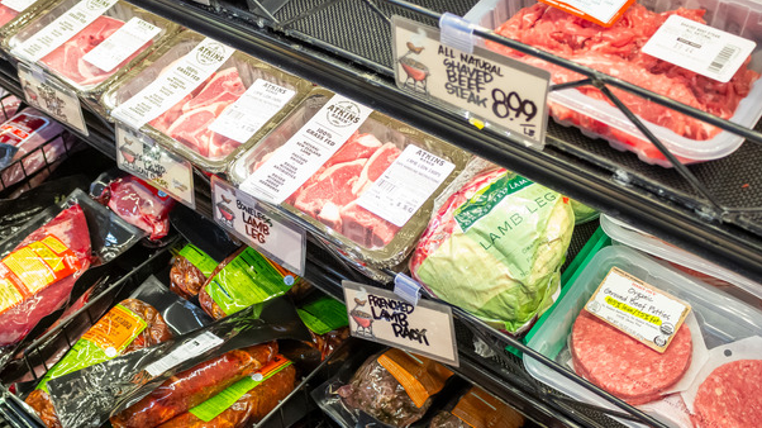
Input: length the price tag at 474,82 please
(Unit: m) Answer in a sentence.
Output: I make the price tag at 474,82 about 0.120 metres.
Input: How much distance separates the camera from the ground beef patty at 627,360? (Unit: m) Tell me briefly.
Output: Approximately 0.898 metres.
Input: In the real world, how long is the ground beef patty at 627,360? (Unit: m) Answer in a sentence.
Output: It comes to about 0.093 metres.
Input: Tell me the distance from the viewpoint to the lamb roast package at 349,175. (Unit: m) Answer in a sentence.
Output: I'd estimate 1.001 metres.
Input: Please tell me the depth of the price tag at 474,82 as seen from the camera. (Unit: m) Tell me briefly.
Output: Around 0.766 metres.
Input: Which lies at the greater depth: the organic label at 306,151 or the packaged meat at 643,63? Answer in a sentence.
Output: The organic label is further.
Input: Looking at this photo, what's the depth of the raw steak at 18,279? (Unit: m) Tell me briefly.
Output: Around 1.208 metres.
